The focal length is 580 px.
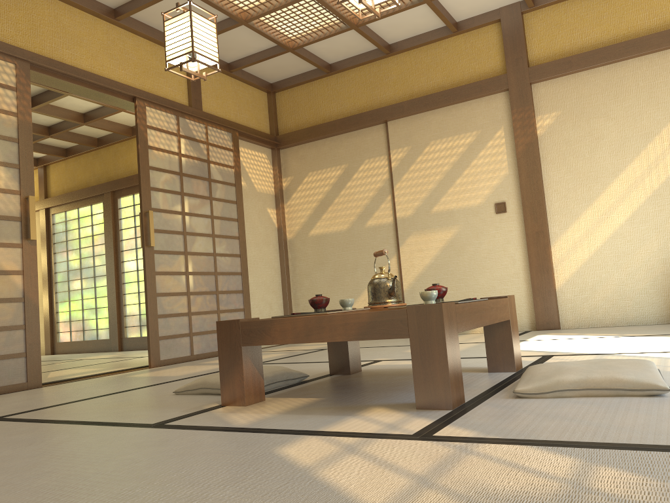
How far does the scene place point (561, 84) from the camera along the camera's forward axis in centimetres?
517

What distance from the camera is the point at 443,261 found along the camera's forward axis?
567 cm

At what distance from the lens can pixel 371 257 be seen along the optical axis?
6.11m

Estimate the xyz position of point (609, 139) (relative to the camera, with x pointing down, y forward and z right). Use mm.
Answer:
(-953, 4957, 2345)

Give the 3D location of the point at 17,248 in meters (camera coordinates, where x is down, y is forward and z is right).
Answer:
(-0.02, 3.87, -2.11)

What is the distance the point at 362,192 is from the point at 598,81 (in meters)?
2.46

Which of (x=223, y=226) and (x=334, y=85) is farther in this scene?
(x=334, y=85)

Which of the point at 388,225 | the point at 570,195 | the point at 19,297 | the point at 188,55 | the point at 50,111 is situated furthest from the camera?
the point at 50,111

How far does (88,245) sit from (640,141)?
716cm

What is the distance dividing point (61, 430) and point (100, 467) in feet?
2.40

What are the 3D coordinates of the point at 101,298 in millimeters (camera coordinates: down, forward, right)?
(666, 8255, -3319)

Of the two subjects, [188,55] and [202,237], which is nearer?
[188,55]

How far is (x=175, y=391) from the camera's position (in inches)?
114

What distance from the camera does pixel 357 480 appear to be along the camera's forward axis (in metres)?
1.24

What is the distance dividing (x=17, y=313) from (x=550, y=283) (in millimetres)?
4174

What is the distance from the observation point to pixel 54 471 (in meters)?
1.54

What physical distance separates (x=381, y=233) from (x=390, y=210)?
0.84 ft

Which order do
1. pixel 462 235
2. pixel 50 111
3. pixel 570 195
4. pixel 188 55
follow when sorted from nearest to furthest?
pixel 188 55, pixel 570 195, pixel 462 235, pixel 50 111

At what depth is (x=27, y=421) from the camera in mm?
2439

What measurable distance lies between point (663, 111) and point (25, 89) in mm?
4901

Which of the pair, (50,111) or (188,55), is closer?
(188,55)

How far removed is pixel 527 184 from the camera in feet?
17.1

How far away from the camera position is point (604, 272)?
4.94 meters
